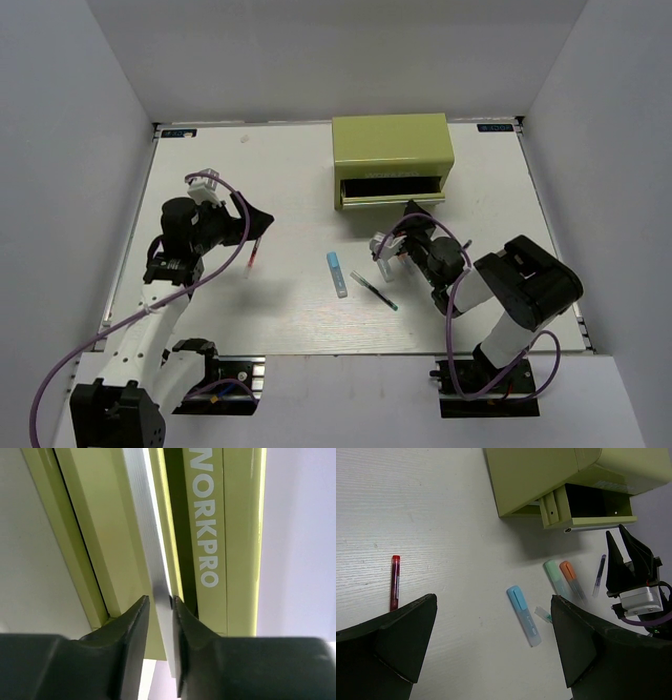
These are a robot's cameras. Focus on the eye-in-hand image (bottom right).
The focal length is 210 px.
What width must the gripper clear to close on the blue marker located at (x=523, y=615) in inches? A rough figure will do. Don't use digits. One inch.
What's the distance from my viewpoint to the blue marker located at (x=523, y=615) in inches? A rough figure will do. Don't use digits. Fifteen inches.
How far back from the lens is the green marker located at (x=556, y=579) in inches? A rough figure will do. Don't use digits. Seventeen inches.
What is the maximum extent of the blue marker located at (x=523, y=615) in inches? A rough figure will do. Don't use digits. Five inches.
